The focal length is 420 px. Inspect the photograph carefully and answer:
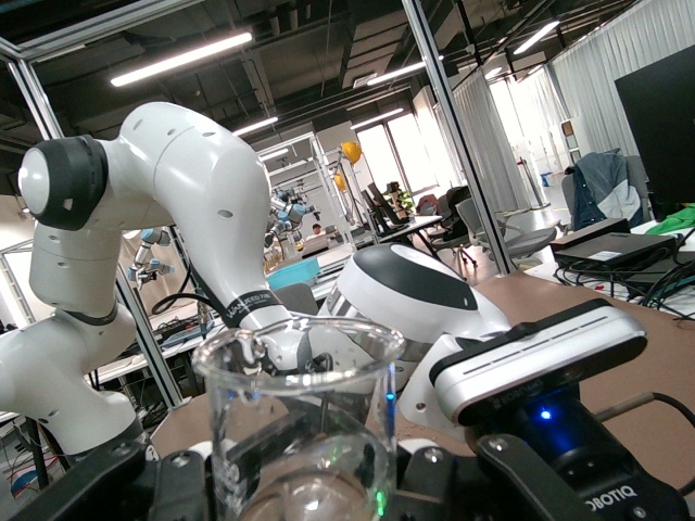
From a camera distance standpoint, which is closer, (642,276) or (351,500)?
(351,500)

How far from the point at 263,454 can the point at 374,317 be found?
18.4 centimetres

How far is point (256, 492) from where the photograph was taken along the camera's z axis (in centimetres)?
9.1

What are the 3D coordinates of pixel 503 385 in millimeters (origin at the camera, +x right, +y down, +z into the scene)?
(74, 60, 201)

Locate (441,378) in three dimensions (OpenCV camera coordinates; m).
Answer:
(0.048, 0.061, 0.221)

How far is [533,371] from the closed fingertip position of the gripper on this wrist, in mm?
107

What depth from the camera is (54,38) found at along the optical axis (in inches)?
46.98

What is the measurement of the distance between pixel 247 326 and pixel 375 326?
282 millimetres

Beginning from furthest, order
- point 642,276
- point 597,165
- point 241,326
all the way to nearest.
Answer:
1. point 597,165
2. point 642,276
3. point 241,326

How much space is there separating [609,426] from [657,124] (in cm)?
72.5

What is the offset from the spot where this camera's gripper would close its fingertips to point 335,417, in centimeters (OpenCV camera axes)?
(0.7, -2.5, -6.9)

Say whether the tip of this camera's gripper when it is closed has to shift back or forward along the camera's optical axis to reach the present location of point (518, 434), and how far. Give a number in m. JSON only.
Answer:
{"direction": "forward", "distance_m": 0.045}

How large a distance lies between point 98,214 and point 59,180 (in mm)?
59

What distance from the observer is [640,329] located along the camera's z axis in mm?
205

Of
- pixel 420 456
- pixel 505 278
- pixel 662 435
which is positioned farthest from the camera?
pixel 505 278

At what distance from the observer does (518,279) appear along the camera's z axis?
1.283 metres

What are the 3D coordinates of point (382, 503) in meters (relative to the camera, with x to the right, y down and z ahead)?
(0.007, 0.051, 0.088)

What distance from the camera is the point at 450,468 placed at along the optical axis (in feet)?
0.349

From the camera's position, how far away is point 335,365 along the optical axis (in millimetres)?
136

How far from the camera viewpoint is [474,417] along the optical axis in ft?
0.681

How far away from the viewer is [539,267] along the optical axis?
1.320m

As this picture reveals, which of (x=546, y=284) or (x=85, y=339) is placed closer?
(x=85, y=339)

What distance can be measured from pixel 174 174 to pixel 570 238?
1255mm

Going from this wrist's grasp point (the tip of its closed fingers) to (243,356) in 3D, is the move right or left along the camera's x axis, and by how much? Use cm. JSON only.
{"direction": "left", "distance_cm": 2.1}

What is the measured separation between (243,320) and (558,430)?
282 millimetres

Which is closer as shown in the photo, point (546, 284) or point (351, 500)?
point (351, 500)

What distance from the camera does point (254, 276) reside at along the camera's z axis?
1.396ft
